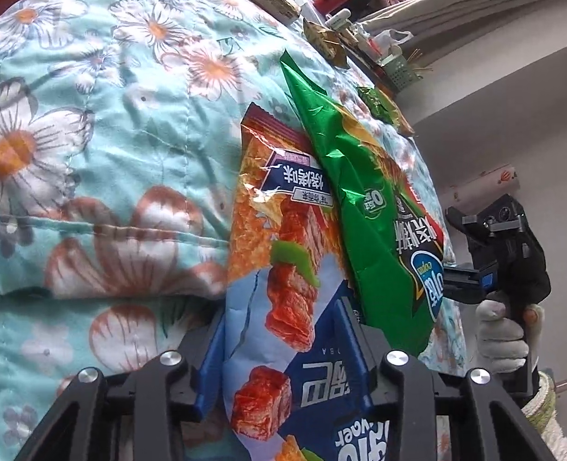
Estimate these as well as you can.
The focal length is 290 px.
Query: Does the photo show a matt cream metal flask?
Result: No
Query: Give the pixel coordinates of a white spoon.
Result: Not in frame
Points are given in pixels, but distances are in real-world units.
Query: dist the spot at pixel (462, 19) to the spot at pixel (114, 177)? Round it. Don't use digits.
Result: One hundred sixty-eight centimetres
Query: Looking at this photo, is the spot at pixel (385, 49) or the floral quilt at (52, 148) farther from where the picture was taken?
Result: The spot at pixel (385, 49)
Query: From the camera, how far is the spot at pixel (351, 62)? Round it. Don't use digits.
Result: Forty-two centimetres
